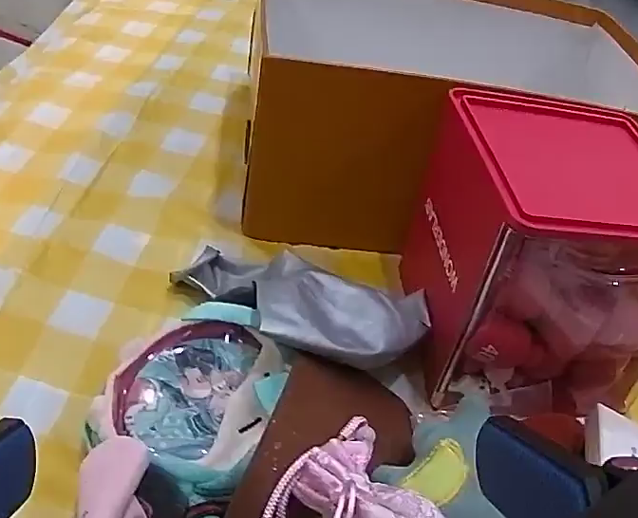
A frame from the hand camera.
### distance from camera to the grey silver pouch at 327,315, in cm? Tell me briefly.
Measured from the camera, the grey silver pouch at 327,315 is 31.6 cm away.

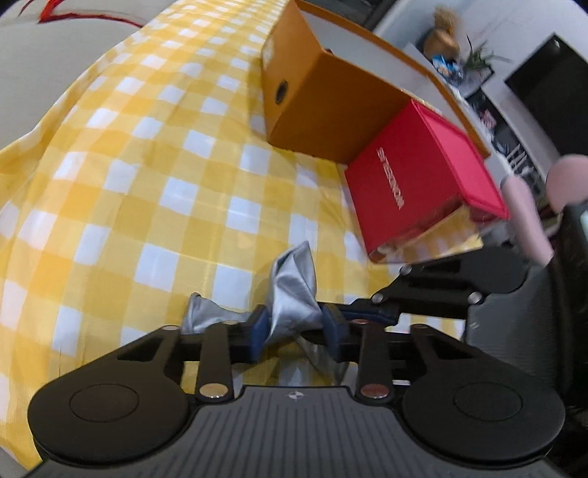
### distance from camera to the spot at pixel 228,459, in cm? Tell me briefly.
Measured from the camera, the spot at pixel 228,459 is 3.8 cm away.

